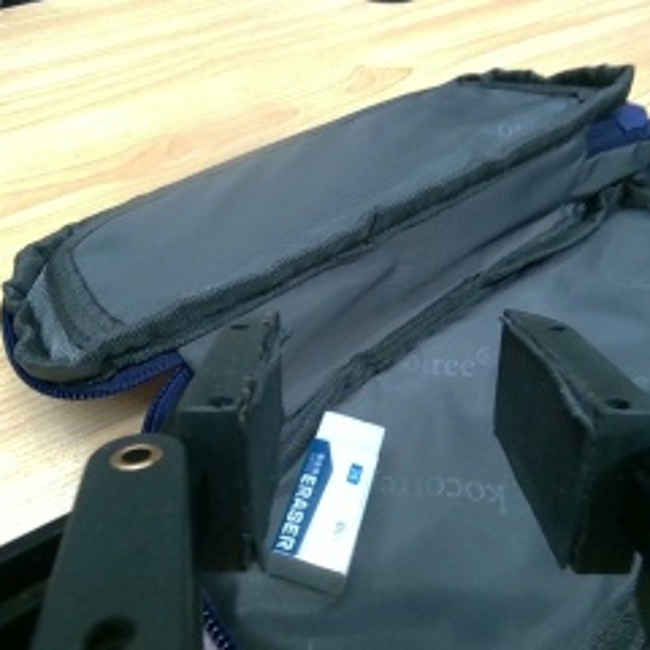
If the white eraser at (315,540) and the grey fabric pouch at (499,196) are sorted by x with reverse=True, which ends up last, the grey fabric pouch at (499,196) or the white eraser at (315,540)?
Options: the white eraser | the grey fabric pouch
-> the white eraser
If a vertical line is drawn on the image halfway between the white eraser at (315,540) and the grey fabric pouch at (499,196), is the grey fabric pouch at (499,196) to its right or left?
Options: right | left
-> right
